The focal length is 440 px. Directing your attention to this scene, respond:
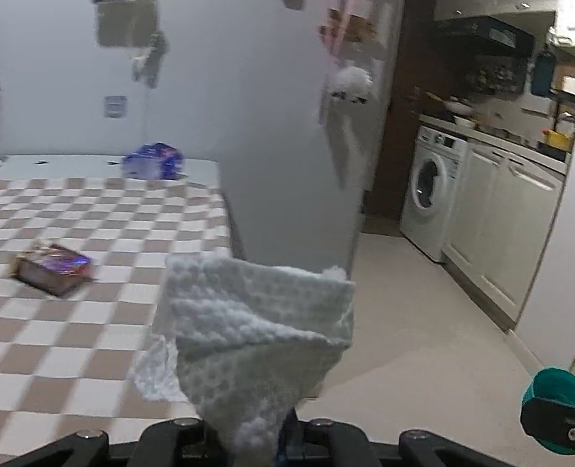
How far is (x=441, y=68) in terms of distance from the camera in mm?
3162

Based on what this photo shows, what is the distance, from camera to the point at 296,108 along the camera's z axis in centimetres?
108.2

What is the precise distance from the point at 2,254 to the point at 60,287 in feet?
0.482

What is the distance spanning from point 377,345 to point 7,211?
1.508 m

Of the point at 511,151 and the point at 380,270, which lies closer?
the point at 511,151

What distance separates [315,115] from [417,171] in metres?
2.100

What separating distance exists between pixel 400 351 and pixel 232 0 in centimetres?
144.4

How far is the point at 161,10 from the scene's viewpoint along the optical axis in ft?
3.109

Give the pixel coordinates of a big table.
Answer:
(31, 235)

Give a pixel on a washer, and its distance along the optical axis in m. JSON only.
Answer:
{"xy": [430, 184], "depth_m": 2.848}

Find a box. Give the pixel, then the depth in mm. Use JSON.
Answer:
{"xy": [52, 267], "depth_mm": 400}

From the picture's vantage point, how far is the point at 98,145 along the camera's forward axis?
1040 millimetres

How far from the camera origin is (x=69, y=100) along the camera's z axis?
98.7cm

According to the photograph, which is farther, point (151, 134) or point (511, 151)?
point (511, 151)

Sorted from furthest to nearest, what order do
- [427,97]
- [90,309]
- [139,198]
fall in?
[427,97], [139,198], [90,309]

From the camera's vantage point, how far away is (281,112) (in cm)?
108.1

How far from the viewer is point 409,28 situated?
119.31 inches

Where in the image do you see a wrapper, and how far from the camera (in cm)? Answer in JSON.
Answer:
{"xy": [153, 160], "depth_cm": 80.8}

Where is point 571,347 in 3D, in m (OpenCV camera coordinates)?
(1.178, 0.414, 1.501)

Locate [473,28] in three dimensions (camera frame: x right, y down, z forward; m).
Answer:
(1.216, -1.372, 2.489)

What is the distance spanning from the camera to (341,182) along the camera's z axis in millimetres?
1172
